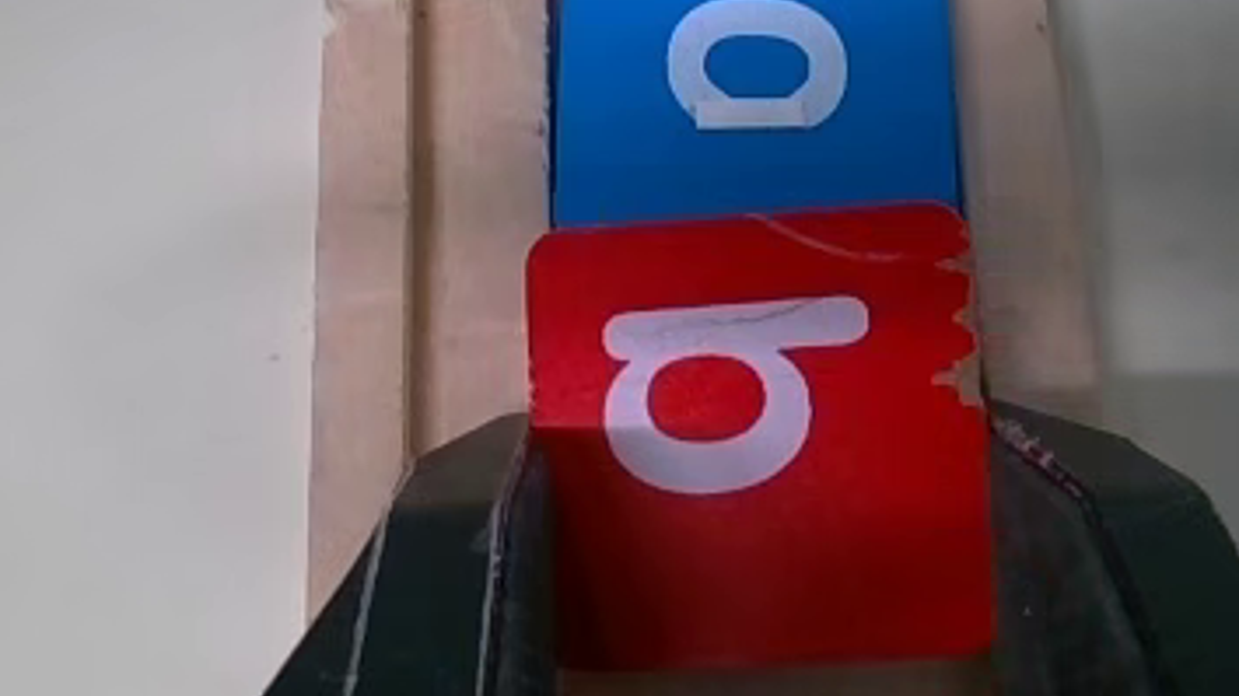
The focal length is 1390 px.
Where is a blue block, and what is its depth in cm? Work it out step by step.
Position in the image: (750, 43)
Opposite edges: (561, 62), (950, 62)
Apparent size = 950 - 561 = 389 px
Actual size: about 3.1 cm
Distance = focal length * actual size / apparent size = 1390 * 3.1 / 389 = 11.1 cm
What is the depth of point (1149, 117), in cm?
11.8
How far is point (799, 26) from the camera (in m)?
0.111
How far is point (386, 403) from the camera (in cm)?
10.9
